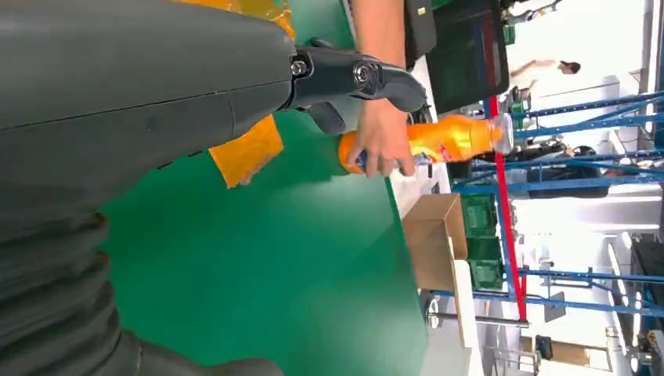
Pixel x=456, y=123 and the upright bottle seen at x=438, y=139 sit about 35 millimeters from each other.
Looking at pixel x=141, y=190 and pixel x=456, y=123, what sits nearer the lens is pixel x=141, y=190.
The upright bottle seen at x=438, y=139 has a depth from the camera of 536 millimeters.
